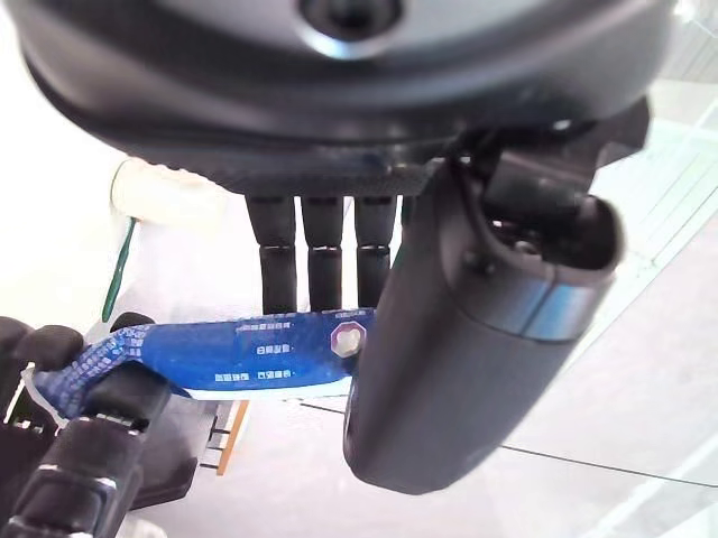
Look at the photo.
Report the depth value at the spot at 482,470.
84.7 centimeters.
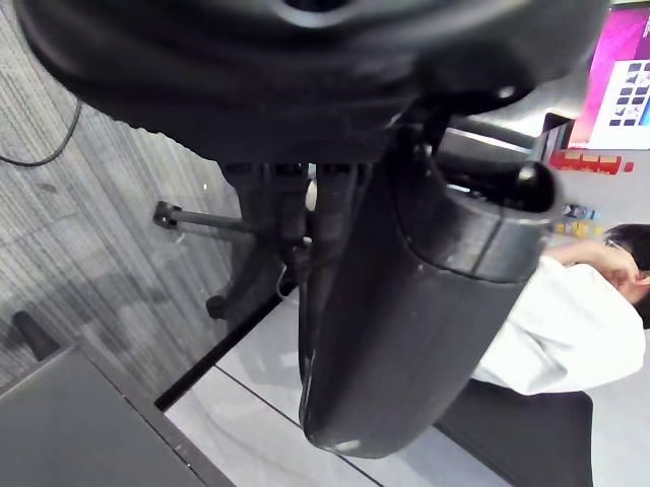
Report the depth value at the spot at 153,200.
82.4 centimeters.
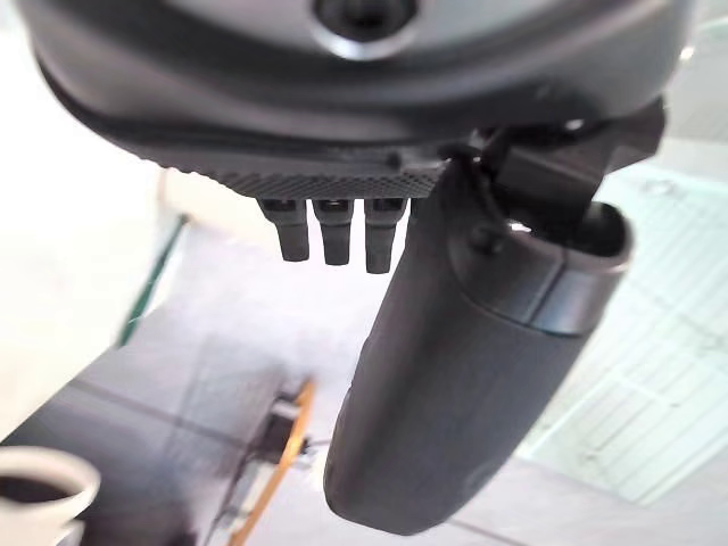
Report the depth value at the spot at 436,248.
5.2 centimeters.
